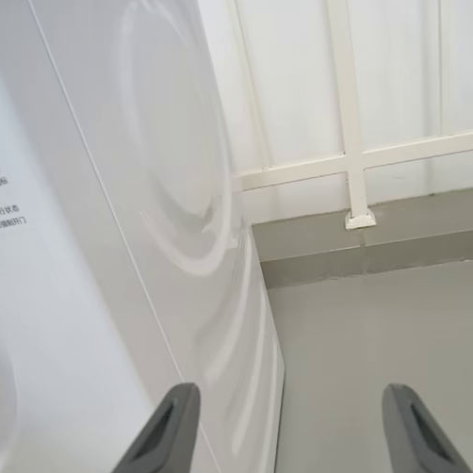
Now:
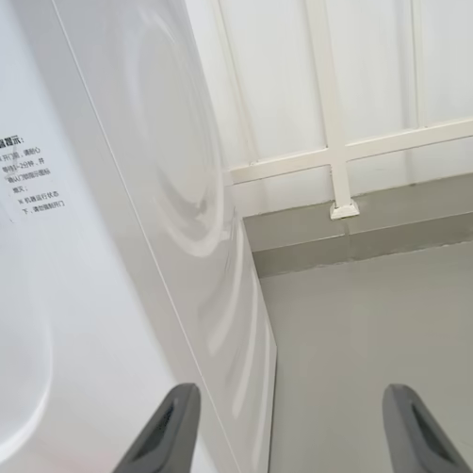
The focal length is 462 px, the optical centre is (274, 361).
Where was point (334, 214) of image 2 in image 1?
[349, 224]
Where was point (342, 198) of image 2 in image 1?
[358, 207]
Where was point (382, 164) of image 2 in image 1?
[400, 173]
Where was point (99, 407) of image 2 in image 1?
[75, 451]
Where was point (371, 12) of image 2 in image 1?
[395, 13]
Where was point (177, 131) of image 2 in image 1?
[178, 134]
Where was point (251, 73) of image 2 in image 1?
[265, 75]
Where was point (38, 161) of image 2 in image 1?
out of view
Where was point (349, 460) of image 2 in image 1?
out of view
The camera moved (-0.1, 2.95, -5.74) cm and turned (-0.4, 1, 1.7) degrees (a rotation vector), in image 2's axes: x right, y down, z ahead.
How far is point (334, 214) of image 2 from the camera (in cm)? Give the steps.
In image 1: (349, 224)
Lens distortion: small
With the camera's turn undone = (349, 224) rotated by (0.4, -1, -1.7) degrees = (337, 219)
Disparity in y = 219 - 214 = 5 px, too small to triangulate
Depth by eye ≈ 123.3 cm
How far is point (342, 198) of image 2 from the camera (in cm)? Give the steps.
In image 1: (358, 207)
Lens distortion: small
With the camera's turn undone = (358, 207) rotated by (0.4, -1, -1.7) degrees = (345, 202)
Disparity in y = 202 - 198 = 4 px, too small to triangulate
Depth by eye ≈ 121.9 cm
